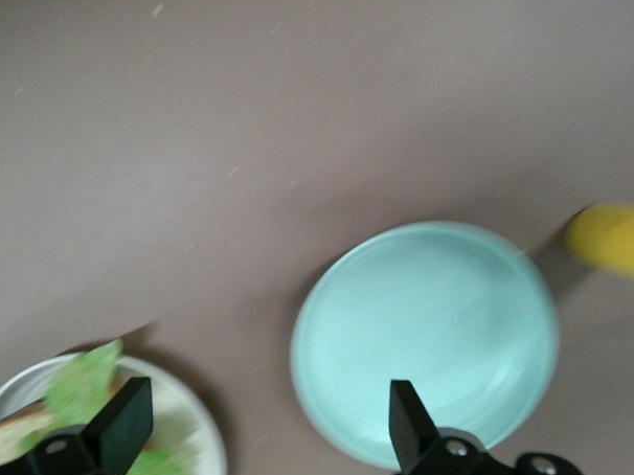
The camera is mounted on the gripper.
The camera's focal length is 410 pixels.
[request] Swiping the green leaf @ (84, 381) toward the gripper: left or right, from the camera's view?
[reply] right
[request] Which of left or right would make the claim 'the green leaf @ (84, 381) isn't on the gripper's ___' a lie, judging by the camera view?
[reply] left
